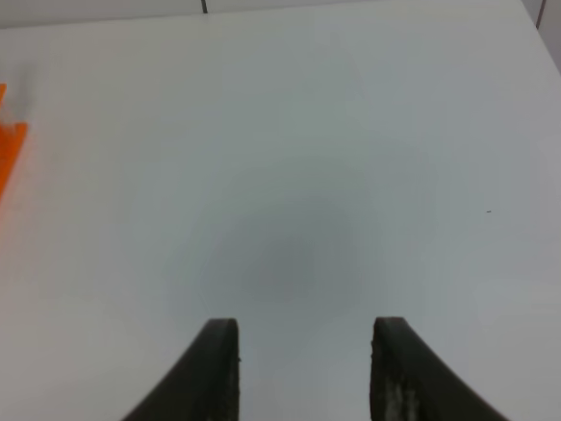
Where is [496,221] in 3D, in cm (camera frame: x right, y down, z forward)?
(17.1, 0.9, 46.7)

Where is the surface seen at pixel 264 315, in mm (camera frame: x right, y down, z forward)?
(-12, 76, 424)

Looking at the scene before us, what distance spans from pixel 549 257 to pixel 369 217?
0.452ft

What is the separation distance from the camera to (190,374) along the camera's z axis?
0.317 ft

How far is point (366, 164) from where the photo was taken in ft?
1.69

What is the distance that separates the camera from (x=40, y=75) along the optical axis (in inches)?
24.60

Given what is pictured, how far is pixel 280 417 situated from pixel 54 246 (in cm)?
23.2

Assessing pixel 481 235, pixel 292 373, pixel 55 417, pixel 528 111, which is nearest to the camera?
pixel 55 417

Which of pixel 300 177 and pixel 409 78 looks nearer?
pixel 300 177

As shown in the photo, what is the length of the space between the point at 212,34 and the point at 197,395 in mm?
615

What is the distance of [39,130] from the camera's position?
568 mm

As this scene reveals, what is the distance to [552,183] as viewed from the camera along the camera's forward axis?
0.49 meters

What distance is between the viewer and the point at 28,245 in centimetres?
47.8

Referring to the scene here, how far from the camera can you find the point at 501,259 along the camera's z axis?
0.44m

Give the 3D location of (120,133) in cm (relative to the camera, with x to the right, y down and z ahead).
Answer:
(-15.2, -7.4, 56.0)

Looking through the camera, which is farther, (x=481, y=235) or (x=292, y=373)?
(x=481, y=235)

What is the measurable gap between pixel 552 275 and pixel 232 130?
301 mm

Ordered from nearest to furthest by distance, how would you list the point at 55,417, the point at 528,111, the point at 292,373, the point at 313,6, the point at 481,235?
the point at 55,417 → the point at 292,373 → the point at 481,235 → the point at 528,111 → the point at 313,6

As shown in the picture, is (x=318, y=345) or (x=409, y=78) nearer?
(x=318, y=345)

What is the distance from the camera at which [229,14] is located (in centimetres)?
68.1

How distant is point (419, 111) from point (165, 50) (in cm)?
28.3

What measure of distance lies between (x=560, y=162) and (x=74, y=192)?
41.9 centimetres

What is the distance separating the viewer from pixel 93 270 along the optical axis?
1.505 ft
